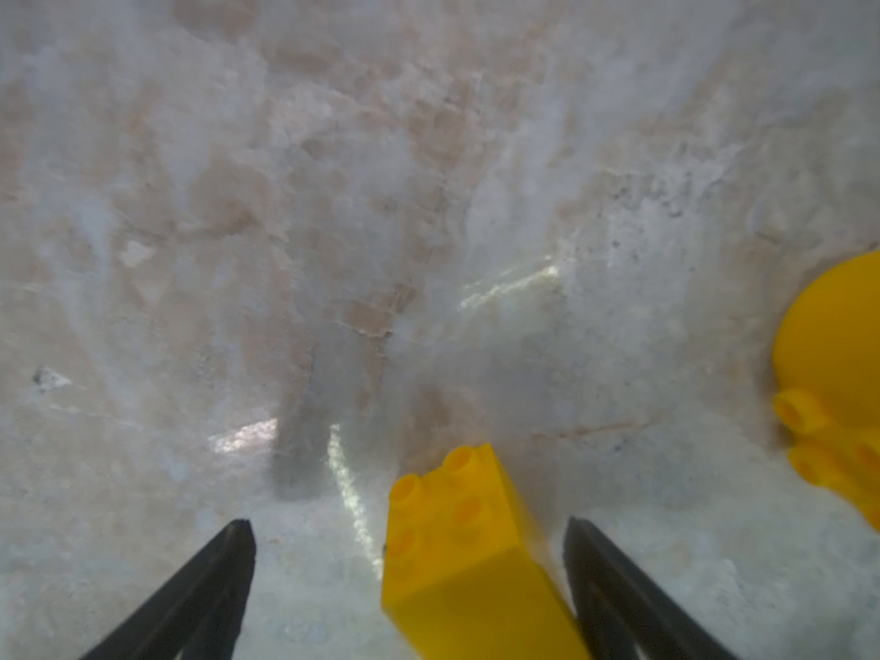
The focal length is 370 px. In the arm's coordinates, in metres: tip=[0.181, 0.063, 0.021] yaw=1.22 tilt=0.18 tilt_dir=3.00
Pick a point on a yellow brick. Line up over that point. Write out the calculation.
Yellow brick: at (472, 601)
Going straight down, the gripper lands at: (407, 541)
Offset right in the image ~ 0.014 m
Offset up in the image ~ 0.006 m (measured parallel to the ground, though from here the point appears below the landing spot)
Image right, in the arm's axes = (cos(yaw), sin(yaw)) = (cos(1.22), sin(1.22)) = (0.344, 0.939)
Image up, in the arm's axes = (-sin(yaw), cos(yaw)) = (-0.939, 0.344)
Move = offset right * image right + offset up * image up = 0.014 * (0.344, 0.939) + 0.006 * (-0.939, 0.344) = (-0.001, 0.015) m
Target = tip + move = (0.181, 0.063) + (-0.001, 0.015) = (0.180, 0.078) m
Length of the move = sqrt((-0.001)**2 + 0.015**2) = 0.015 m
Lined up to begin with (within 0.02 m)? 0.015 < 0.02, so yes
